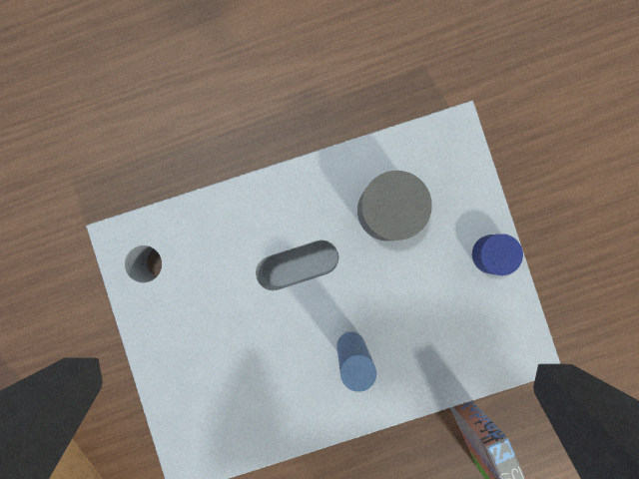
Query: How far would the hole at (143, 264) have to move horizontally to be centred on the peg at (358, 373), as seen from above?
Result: ~11 cm
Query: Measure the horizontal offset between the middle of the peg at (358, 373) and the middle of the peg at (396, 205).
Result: ~7 cm
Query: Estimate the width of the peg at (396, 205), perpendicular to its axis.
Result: ~3 cm
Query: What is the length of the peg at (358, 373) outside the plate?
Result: ~5 cm
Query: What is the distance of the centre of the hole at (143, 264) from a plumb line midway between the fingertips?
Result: ~9 cm
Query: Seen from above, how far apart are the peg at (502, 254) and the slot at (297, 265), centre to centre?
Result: ~9 cm
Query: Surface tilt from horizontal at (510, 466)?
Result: ~0°
